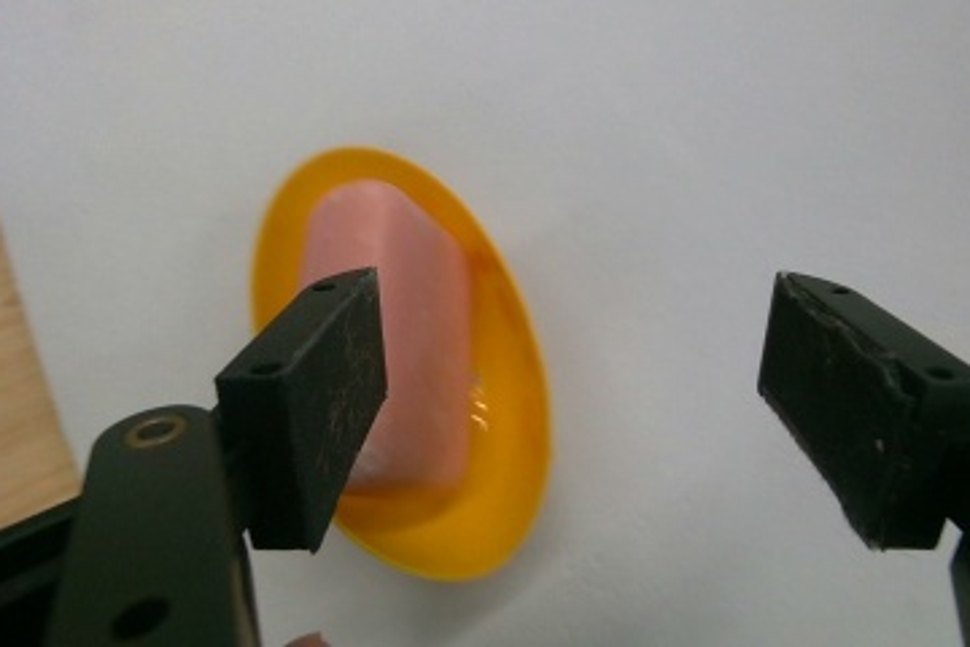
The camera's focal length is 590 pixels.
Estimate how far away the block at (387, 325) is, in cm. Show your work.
Actual size: about 7.9 cm
Edges: (379, 183), (397, 484)
Apparent size = sqrt((397 - 379)^2 + (484 - 183)^2) = 302 px
Depth = focal length * actual size / apparent size = 590 * 7.9 / 302 = 15.4 cm
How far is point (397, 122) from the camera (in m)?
0.247
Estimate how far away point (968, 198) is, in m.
0.257
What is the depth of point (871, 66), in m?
0.280
